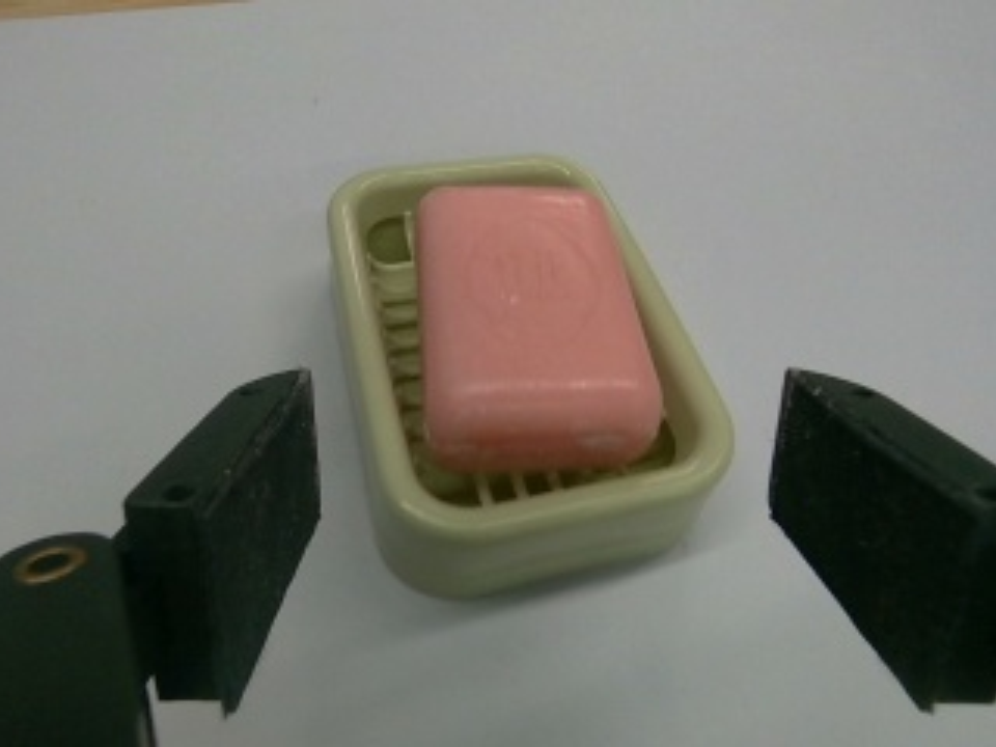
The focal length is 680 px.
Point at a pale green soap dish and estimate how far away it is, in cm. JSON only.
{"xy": [480, 533], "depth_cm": 14.1}
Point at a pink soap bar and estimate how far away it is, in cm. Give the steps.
Pixel: (540, 375)
Edge pixels: (420, 333), (637, 320)
Apparent span = √((637 − 420)² + (333 − 320)²) = 217 px
Physical span ≈ 5.2 cm
Distance = focal length × physical span ÷ apparent span = 680 × 5.2 ÷ 217 = 16.3 cm
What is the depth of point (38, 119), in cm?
25.9
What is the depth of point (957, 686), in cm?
7.2
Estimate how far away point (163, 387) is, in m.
0.19
